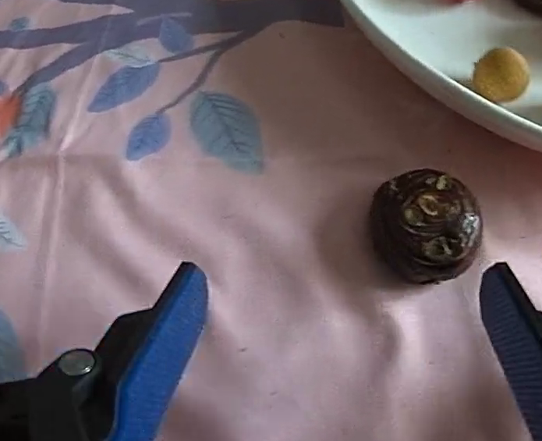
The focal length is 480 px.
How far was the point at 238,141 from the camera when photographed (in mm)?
188

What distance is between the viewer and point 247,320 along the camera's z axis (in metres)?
0.156

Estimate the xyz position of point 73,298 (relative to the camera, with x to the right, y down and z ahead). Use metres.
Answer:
(-0.070, 0.029, 0.159)

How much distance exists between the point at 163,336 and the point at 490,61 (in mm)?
160

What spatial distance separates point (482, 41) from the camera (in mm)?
205

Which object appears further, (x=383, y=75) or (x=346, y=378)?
(x=383, y=75)

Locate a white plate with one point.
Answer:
(396, 37)

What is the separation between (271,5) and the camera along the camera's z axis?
22.2cm

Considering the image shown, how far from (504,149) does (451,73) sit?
0.041 metres

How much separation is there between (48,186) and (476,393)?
0.174 m

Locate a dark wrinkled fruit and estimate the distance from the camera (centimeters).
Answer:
[427, 225], 14.8 centimeters

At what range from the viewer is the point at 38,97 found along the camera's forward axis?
0.657ft

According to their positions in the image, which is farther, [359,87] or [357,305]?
[359,87]

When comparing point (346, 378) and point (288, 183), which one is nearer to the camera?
point (346, 378)

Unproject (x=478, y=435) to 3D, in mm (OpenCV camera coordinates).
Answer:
(63, 73, 135)

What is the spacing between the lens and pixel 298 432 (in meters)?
0.140

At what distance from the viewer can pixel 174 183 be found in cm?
18.0

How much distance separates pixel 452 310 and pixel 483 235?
3.3cm

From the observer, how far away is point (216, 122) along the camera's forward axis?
193 mm
